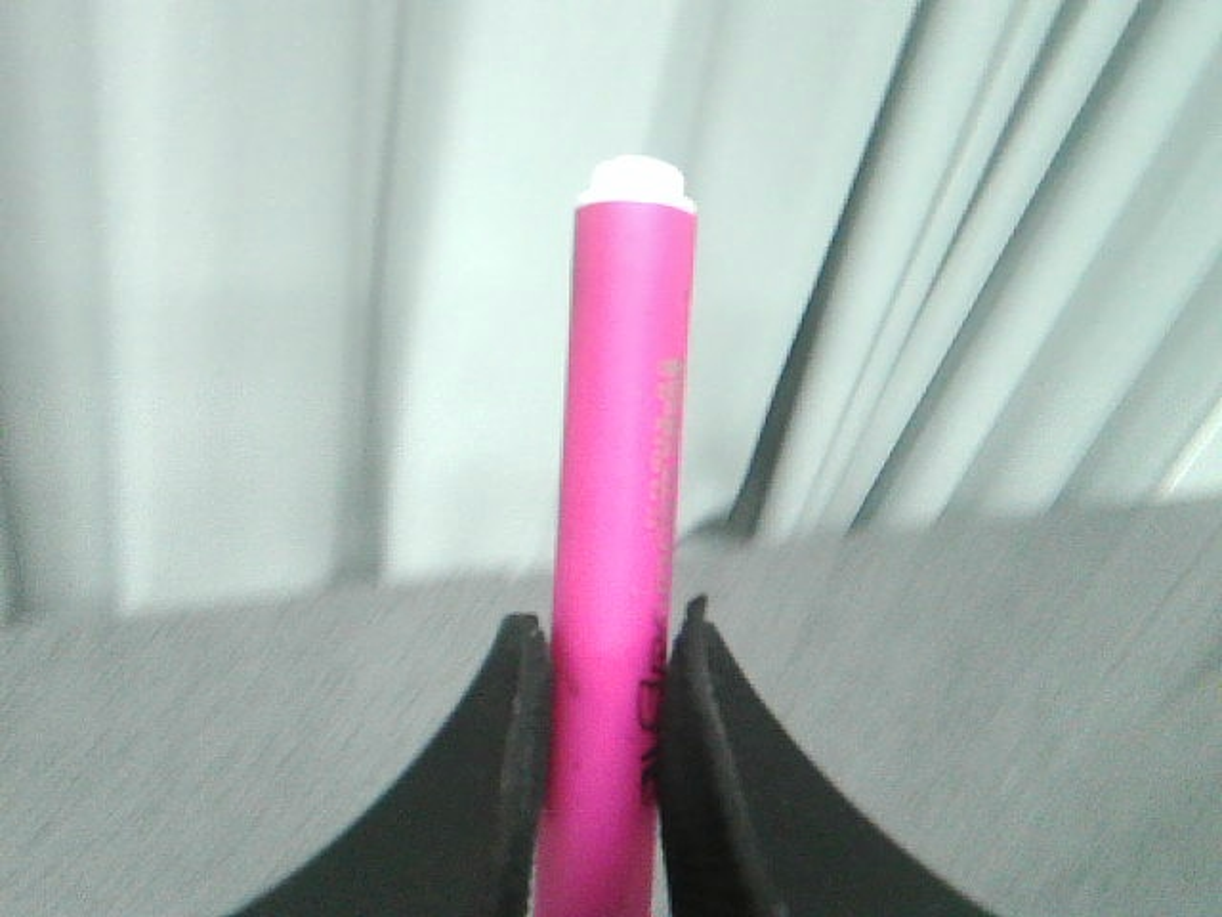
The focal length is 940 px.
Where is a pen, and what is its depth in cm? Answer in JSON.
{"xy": [634, 234], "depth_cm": 10.8}
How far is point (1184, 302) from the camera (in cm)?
60.7
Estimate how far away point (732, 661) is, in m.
0.100
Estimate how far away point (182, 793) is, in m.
0.340
